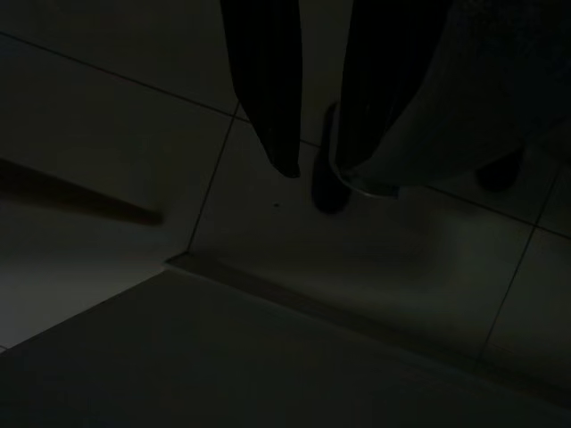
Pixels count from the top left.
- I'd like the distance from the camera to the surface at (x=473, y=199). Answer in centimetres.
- about 64.0 centimeters
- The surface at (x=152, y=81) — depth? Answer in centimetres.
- about 62.3 centimeters
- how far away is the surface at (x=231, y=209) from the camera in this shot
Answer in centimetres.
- about 64.6 centimeters
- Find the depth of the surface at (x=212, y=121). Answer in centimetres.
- about 61.8 centimeters
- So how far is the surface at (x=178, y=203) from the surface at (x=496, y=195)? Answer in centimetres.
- about 57.2 centimeters
